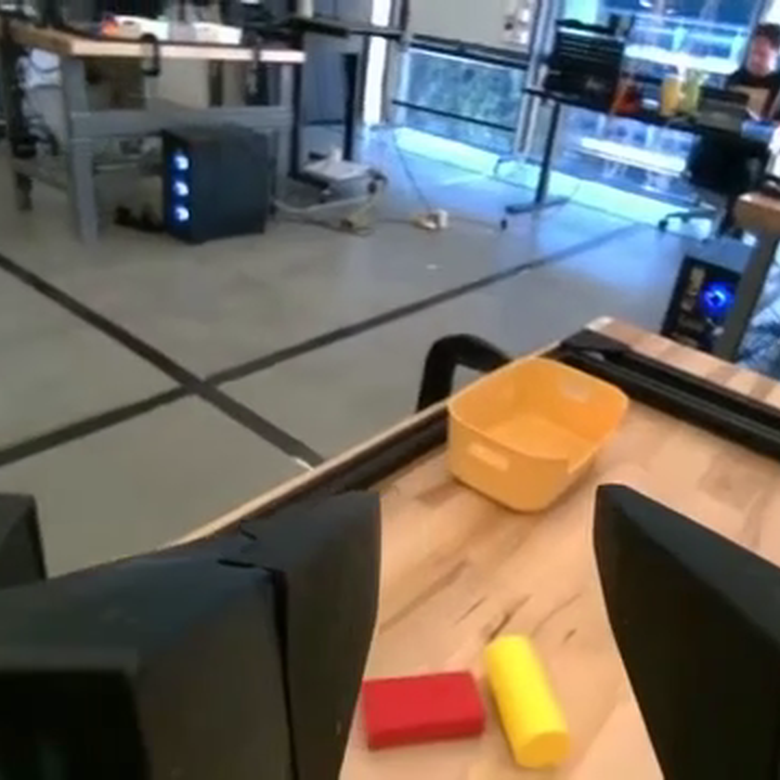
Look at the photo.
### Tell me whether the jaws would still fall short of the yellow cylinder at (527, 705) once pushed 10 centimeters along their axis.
yes

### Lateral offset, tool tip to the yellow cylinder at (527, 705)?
Roughly 1.7 inches to the right.

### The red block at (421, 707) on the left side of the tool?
yes

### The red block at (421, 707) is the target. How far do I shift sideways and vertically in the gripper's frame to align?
Go 0.4 inches to the left and 8.4 inches down.

